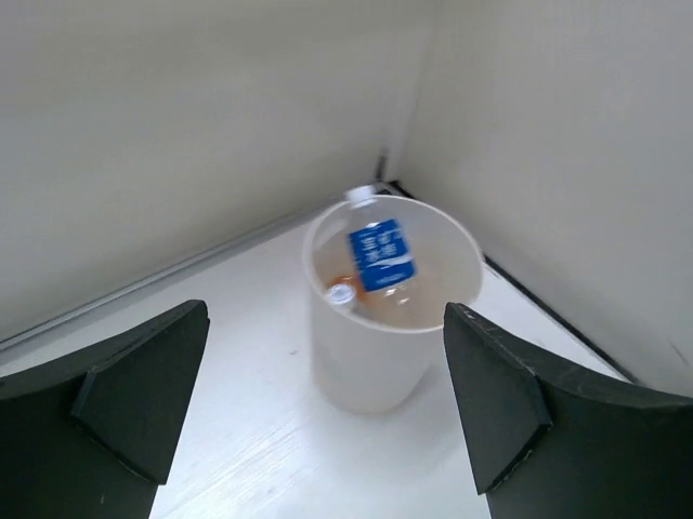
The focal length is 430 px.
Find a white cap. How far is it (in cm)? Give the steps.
Location: (362, 195)
Opposite edges: (348, 200), (374, 192)
Size in the image = √((374 − 348)² + (200 − 192)²) = 27 px
Physical size ≈ 3.5 cm
Distance = focal length × physical size / size in the image = 430 × 3.5 / 27 = 55.7 cm
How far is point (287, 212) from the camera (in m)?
0.847
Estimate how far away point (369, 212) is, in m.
0.538
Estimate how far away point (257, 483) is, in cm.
51.4
